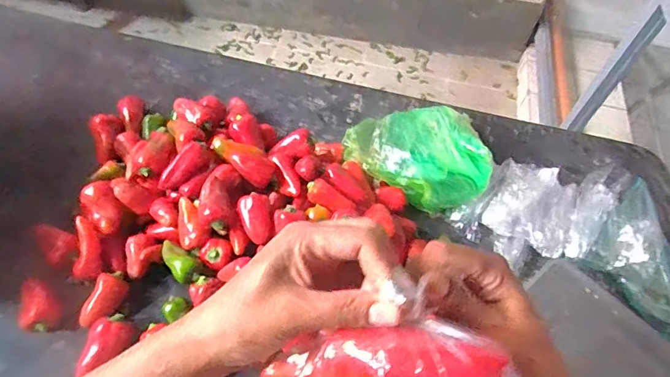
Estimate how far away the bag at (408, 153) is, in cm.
79.3
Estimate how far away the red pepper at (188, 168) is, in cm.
71.5
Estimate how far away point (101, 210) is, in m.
0.68
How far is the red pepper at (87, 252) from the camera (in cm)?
66.6
